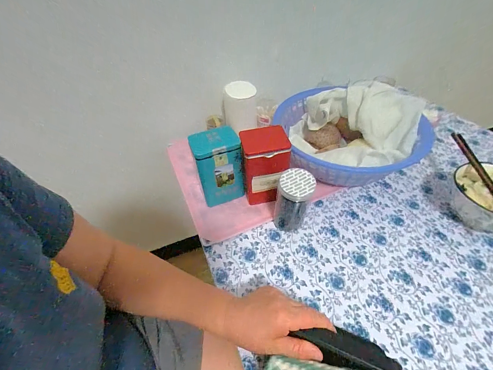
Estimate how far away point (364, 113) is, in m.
0.483
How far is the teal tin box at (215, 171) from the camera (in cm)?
47.9
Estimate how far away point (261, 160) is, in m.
0.441
